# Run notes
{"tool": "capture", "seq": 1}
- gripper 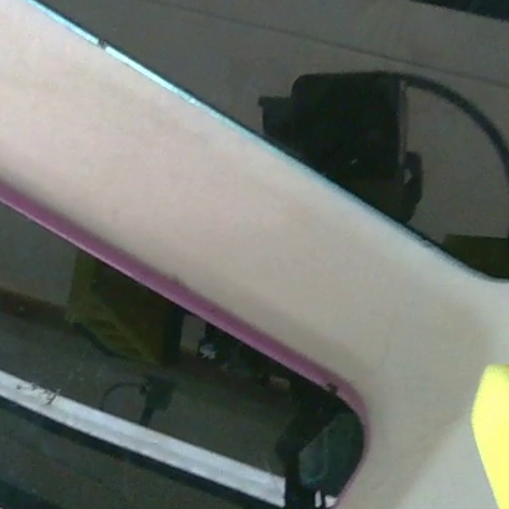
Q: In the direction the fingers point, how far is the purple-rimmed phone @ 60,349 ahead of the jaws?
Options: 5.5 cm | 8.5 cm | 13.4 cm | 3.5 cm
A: 3.5 cm
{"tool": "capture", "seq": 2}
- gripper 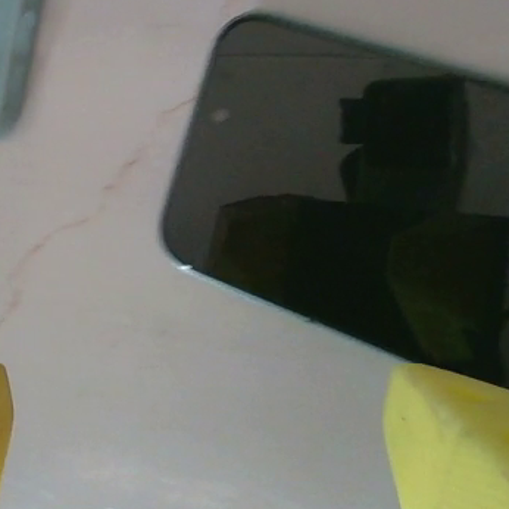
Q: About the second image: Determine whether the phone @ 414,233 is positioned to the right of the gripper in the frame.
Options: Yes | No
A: Yes
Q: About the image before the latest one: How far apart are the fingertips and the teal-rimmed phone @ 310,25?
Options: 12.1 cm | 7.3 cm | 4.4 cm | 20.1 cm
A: 7.3 cm
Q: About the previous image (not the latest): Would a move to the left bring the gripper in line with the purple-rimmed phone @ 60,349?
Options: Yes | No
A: Yes
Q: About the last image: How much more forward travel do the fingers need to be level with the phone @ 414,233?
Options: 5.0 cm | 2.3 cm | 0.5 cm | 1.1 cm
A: 5.0 cm
